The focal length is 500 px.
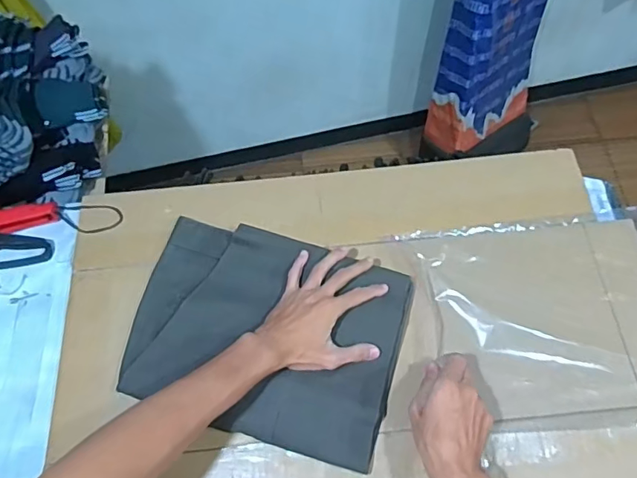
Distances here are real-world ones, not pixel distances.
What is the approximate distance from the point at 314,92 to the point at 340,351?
1.436 m

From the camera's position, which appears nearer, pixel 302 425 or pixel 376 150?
pixel 302 425

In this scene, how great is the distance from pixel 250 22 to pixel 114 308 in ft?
4.303

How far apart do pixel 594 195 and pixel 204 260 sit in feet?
1.863

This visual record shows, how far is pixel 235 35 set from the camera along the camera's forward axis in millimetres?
1723

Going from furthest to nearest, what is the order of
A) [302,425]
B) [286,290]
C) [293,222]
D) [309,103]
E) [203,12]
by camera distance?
[309,103]
[203,12]
[293,222]
[286,290]
[302,425]

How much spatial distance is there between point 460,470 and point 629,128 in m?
1.961

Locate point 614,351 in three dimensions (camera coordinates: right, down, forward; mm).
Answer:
(376, 144, 614)

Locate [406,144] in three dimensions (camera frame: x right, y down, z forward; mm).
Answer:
(354, -371, 1988)

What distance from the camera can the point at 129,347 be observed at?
632 millimetres

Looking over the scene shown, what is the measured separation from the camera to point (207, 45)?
1.722 metres

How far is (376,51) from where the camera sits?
177.3cm

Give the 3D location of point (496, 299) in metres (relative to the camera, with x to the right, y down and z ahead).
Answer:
(0.238, 0.082, 0.654)

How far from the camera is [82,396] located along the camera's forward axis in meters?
0.618

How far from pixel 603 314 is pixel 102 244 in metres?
0.698

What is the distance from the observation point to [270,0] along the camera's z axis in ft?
5.463

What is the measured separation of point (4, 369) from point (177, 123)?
52.65 inches

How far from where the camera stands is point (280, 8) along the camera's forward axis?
66.16 inches

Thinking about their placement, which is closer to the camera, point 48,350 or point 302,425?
point 302,425

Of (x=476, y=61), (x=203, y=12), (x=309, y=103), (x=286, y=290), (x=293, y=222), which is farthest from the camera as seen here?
(x=309, y=103)

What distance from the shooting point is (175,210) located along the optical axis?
744 millimetres

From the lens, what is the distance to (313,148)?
2.014 m

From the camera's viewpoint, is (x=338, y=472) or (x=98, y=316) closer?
(x=338, y=472)
